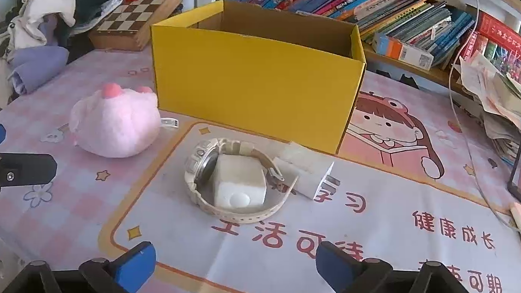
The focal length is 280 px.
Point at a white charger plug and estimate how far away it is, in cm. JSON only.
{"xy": [313, 173], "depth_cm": 25.2}
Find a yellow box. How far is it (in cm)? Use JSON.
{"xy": [254, 82], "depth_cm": 28.6}
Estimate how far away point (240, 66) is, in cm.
27.8
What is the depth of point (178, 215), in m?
0.245
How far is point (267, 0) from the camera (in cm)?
58.6
